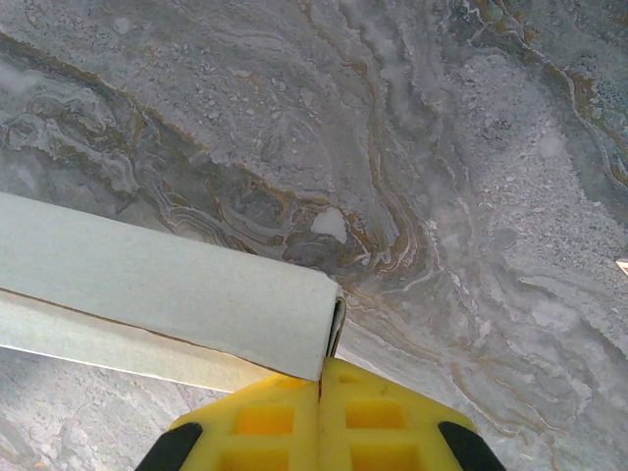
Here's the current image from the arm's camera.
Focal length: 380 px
### What depth would a depth sensor at the camera report for the spot at pixel [179, 179]? Report lengths in mm. No need to be exact. Answer in a sentence.
Its depth is about 234 millimetres.

### Are the camera and the spot at pixel [407, 362] separated by more than 150 millimetres?
Yes

### What's the depth of the spot at pixel [505, 171] in this frame? Report lengths in mm. No need to be exact. Answer in a sentence.
It's about 210 millimetres away.

### depth of the spot at pixel [202, 160]
Report lengths in mm. No need to be exact. Answer in a sentence.
It's about 232 millimetres away.

### From the camera, how far is the spot at pixel [114, 362]? Report lengths in mm. No need to be exact. Answer in a sentence.
It's about 90 millimetres away.

### Need depth of the spot at pixel [398, 259] from the camera. Report lengths in mm. No need to be exact. Tell me briefly.
219 millimetres.

